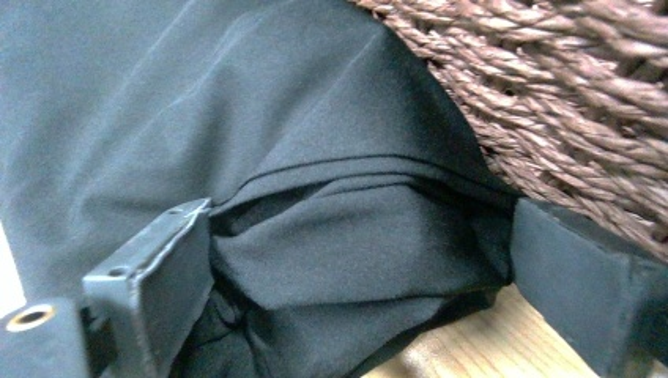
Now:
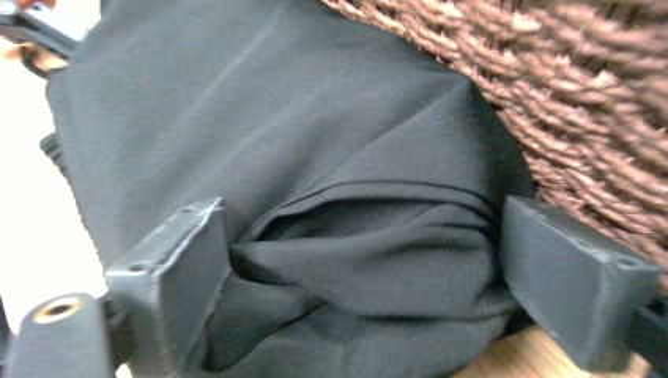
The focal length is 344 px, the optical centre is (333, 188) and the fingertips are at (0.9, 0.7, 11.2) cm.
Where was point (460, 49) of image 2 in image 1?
[391, 1]
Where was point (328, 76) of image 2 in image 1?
[245, 36]
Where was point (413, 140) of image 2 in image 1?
[345, 115]
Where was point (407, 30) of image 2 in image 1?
out of view
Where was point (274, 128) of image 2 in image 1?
[192, 99]
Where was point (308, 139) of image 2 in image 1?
[225, 113]
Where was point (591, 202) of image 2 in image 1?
[549, 167]
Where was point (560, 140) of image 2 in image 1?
[504, 96]
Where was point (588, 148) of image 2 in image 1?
[535, 102]
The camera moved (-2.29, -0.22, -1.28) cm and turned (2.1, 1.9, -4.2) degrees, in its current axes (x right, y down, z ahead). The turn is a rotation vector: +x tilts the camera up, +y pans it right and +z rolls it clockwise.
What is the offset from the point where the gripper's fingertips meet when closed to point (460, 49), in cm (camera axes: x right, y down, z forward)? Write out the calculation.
Match in image 1: (391, 1)
Lens distortion: small
Without the rotation = (391, 1) rotated by (-2.1, -1.9, 4.2) degrees = (391, 22)
Parallax in x = 391 − 460 = -69 px
Pixels from centre = 391 − 333 = 58 px
Depth = (focal length × move right − pixels from centre × move ahead) / parallax = (344 × (-2.29) − 58 × (-1.28)) / (-69) = (-787.76 − (-74.24)) / (-69) = -713.52 / (-69) = 10.3 cm
Right of the camera = (x − centre x) × depth / focal length = (460 − 333) × 10.3 / 344 = 3.8 cm
Down from the camera = (y − centre y) × depth / focal length = (49 − 188) × 10.3 / 344 = -4.2 cm
From the fingertips = (right, down, depth) − fingertips = (3.8, -4.2, 10.3) − (0.9, 0.7, 11.2) = (2.9, -4.9, -0.9) cm
Between the fingers? no
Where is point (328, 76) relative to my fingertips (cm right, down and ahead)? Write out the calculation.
Match in image 1: (245, 36)
Lens distortion: small
Without the rotation = (245, 36) rotated by (-2.1, -1.9, 4.2) degrees = (245, 43)
Parallax in x = 245 − 328 = -83 px
Pixels from centre = 245 − 333 = -88 px
Depth = (focal length × move right − pixels from centre × move ahead) / parallax = (344 × (-2.29) − (-88) × (-1.28)) / (-83) = (-787.76 − 112.64) / (-83) = -900.4 / (-83) = 10.8 cm
Right of the camera = (x − centre x) × depth / focal length = (328 − 333) × 10.8 / 344 = -0.2 cm
Down from the camera = (y − centre y) × depth / focal length = (76 − 188) × 10.8 / 344 = -3.5 cm
From the fingertips = (right, down, depth) − fingertips = (-0.2, -3.5, 10.8) − (0.9, 0.7, 11.2) = (-1.1, -4.2, -0.4) cm
Between the fingers? no
